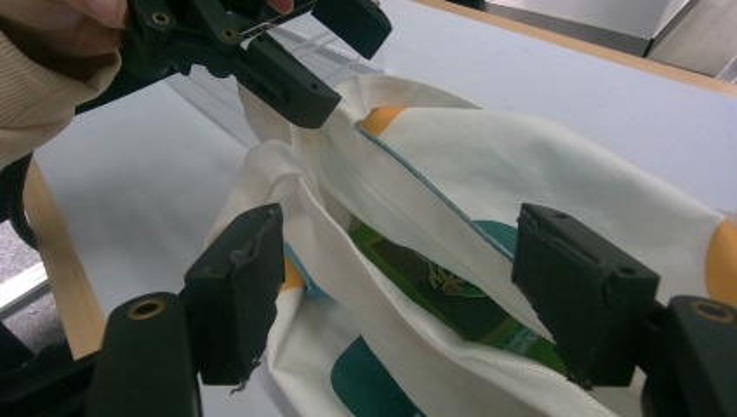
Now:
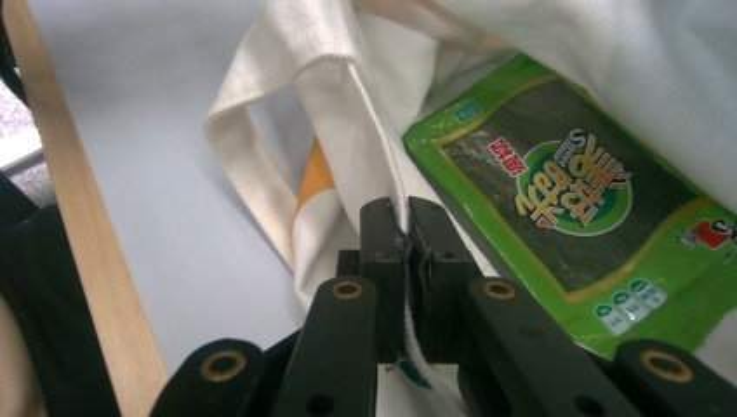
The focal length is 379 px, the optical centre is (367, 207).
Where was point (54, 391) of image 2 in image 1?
out of view
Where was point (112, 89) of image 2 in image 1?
[115, 237]
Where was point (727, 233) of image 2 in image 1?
hidden
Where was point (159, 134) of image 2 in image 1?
[155, 269]
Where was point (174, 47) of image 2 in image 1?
[165, 197]
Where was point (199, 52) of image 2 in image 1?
[185, 199]
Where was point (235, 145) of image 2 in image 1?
hidden
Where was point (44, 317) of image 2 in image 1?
out of view
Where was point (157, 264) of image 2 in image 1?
hidden
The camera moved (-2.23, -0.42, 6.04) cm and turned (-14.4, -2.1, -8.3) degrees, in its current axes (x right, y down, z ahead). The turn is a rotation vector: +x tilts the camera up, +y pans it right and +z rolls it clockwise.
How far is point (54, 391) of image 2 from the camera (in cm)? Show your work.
Same point in image 1: out of view, so can't triangulate
Depth ≈ 24.8 cm
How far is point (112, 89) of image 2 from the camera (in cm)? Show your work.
Same point in image 1: (115, 237)
Lens distortion: small
Corrected for the turn = (115, 237) rotated by (14.4, 2.1, 8.3) degrees = (134, 106)
Parallax in x = 134 − 112 = 22 px
Pixels from centre = 134 − 367 = -233 px
Depth = (focal length × move right − pixels from centre × move ahead) / parallax = (379 × (-2.23) − (-233) × 6.04) / 22 = (-845.17 − (-1407.32)) / 22 = 562.15 / 22 = 25.6 cm
